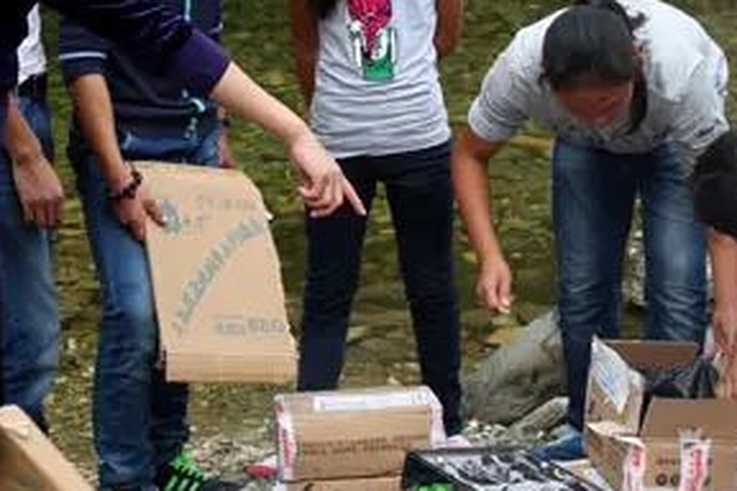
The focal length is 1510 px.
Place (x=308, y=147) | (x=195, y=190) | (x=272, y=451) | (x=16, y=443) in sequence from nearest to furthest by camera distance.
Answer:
(x=16, y=443), (x=308, y=147), (x=195, y=190), (x=272, y=451)

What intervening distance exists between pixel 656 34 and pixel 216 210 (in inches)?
42.7

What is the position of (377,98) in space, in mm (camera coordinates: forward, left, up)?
(3564, -22, 348)

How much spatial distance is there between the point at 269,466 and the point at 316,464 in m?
0.54

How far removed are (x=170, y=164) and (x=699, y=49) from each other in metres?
1.25

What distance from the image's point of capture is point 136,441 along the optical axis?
3.48m

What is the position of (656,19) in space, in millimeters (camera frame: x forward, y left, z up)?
(3453, -667, 524)

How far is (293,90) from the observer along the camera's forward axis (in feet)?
25.6

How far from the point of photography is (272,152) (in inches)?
269

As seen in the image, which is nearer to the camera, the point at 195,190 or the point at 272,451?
the point at 195,190

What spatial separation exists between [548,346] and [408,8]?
1.42m

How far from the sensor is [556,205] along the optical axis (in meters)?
3.76

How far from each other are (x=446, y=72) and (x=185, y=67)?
5.46 m

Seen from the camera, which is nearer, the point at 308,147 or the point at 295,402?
the point at 308,147

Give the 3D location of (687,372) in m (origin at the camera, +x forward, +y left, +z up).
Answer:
(3.51, -0.74, -0.29)

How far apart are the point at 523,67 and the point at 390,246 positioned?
2.58m

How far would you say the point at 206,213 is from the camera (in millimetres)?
3195

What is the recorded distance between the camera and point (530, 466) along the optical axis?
3.31m

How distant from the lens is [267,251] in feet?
10.5

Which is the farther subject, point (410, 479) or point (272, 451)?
point (272, 451)

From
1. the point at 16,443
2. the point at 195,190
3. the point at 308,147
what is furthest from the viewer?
the point at 195,190

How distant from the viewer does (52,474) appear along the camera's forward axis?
6.49 feet

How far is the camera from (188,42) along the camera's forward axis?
8.60ft
